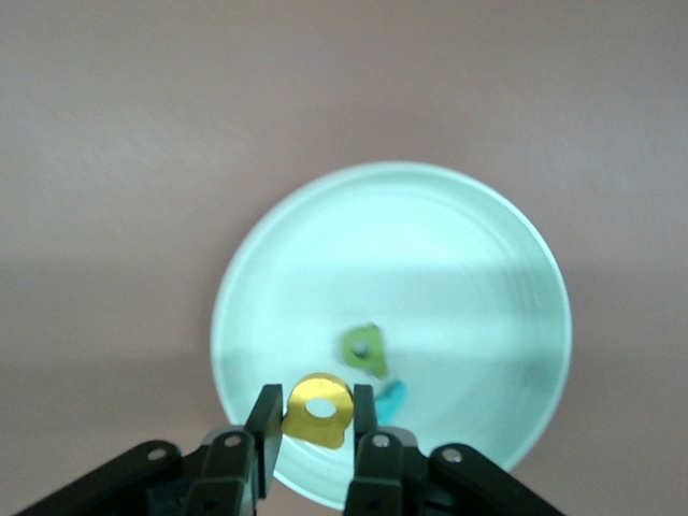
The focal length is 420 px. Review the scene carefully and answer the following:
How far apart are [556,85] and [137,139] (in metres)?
0.247

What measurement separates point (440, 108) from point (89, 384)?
0.264 metres

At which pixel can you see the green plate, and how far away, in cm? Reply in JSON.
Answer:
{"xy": [430, 247], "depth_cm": 24.5}

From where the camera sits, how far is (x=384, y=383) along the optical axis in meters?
0.253

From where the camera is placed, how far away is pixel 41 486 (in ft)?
0.816

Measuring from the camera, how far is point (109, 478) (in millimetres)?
100

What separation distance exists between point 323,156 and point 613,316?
21.0 cm

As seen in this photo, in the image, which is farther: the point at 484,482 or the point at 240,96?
the point at 240,96

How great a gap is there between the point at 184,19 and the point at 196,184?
90 mm

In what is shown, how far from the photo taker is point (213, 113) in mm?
234

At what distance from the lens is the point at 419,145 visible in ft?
0.803

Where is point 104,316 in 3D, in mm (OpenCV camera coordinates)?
(-141, 33, 241)

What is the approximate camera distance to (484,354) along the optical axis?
25.4 centimetres

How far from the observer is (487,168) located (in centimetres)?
24.9

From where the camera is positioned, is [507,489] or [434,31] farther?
[434,31]

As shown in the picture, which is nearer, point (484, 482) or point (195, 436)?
point (484, 482)

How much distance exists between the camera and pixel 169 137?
234 mm

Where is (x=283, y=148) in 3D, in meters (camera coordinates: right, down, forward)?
(-0.037, -0.064, 0.239)
